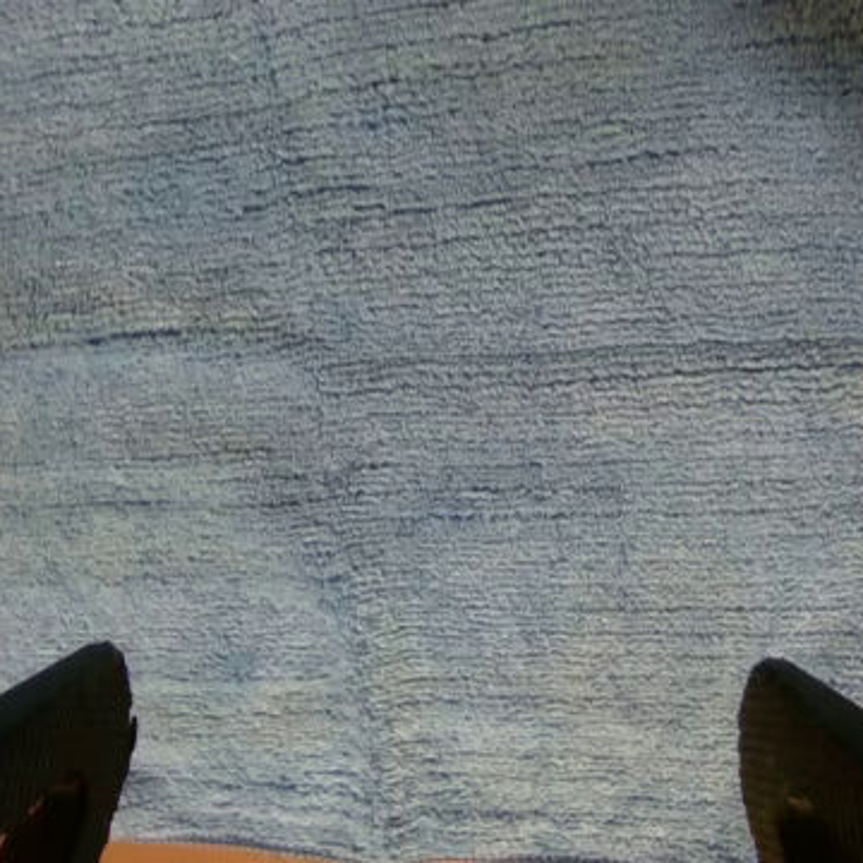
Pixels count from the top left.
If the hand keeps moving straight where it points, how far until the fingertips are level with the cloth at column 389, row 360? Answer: 12.1 centimetres
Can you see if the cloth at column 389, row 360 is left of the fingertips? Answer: yes
